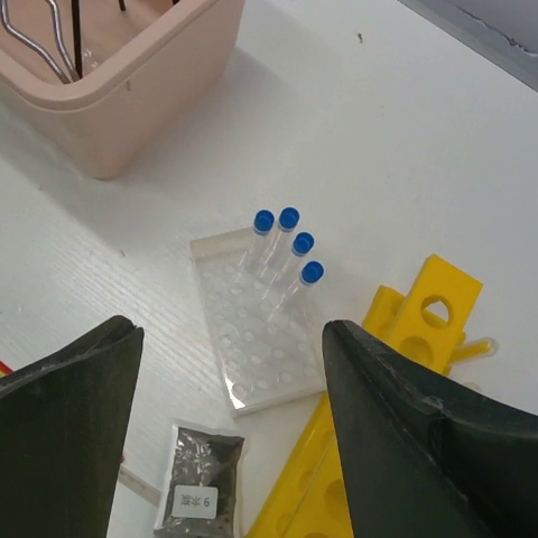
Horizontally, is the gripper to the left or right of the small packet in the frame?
right
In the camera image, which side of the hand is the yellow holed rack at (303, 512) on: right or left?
right
